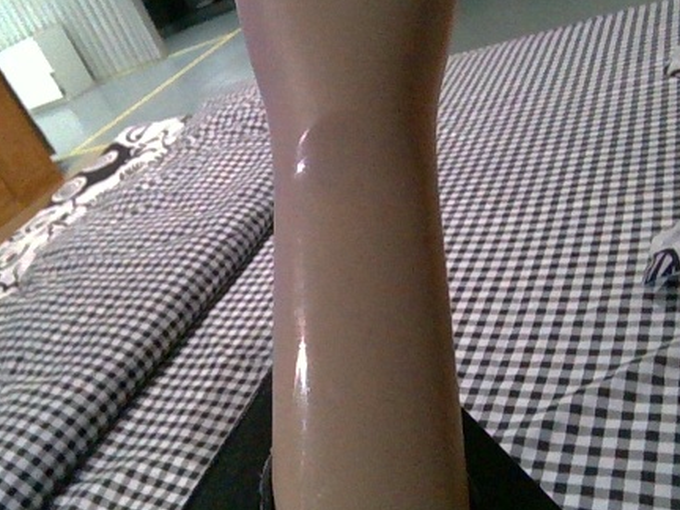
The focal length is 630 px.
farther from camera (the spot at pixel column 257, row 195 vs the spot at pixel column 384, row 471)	the spot at pixel column 257, row 195
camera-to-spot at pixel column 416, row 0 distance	9.0 centimetres
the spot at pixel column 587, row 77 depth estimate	122.5 centimetres
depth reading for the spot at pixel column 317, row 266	7.6 centimetres
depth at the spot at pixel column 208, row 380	85.2 centimetres
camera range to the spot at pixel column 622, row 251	77.8 centimetres
